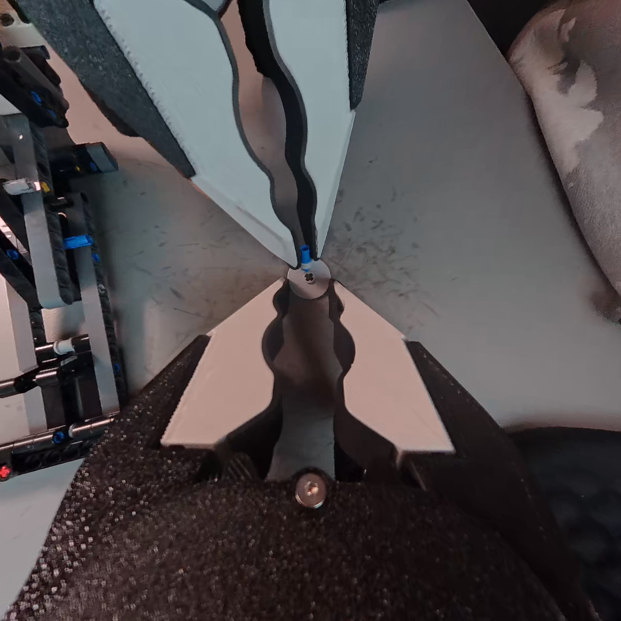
the grey table near column 460, row 268 z distance from camera: 16 cm
the pin near column 304, row 258 z distance from camera: 14 cm
the small round grey disc near column 313, row 286 z distance from camera: 15 cm
the point at column 302, row 42 z distance from camera: 8 cm
the point at column 50, row 396 z distance from camera: 13 cm
